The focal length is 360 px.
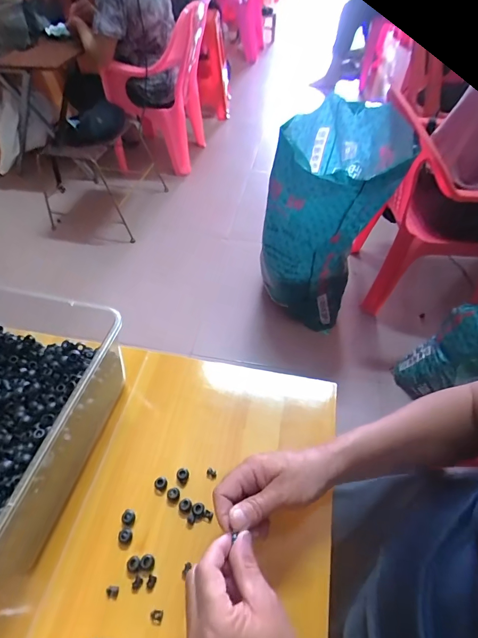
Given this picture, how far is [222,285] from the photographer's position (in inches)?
66.41

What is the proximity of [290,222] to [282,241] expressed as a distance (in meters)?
0.057

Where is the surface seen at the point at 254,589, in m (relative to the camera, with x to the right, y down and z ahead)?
(0.013, 0.227, 0.304)

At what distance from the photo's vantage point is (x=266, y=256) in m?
1.041

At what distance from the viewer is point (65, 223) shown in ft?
5.142

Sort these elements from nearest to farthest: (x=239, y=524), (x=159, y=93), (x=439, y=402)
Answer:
(x=239, y=524)
(x=439, y=402)
(x=159, y=93)

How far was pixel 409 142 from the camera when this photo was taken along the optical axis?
837 mm

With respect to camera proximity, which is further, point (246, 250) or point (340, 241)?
point (246, 250)

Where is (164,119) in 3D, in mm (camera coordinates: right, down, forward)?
(-352, -947, 1715)

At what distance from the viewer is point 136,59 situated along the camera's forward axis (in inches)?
57.31

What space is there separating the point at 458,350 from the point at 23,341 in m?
0.981

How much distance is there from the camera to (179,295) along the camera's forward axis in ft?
5.734

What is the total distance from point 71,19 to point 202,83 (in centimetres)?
95.3

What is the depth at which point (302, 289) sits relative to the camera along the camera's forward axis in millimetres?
1130

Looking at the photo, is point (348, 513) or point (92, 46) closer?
point (348, 513)

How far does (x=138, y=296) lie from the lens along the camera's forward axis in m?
1.729

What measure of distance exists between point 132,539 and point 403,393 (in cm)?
83.9

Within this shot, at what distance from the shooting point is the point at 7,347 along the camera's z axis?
519 mm

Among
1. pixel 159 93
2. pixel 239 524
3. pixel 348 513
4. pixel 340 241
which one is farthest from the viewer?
pixel 159 93

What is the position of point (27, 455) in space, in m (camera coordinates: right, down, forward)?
(-0.238, 0.154, 0.408)

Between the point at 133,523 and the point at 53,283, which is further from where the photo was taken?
the point at 53,283

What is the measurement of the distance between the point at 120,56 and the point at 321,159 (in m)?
1.044
